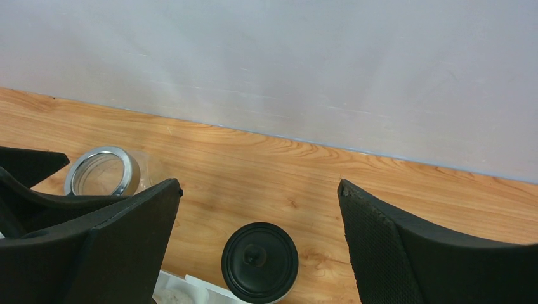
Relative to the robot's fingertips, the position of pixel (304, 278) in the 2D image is lower.
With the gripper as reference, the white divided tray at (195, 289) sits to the left.
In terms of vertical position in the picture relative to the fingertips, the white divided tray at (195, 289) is further down.
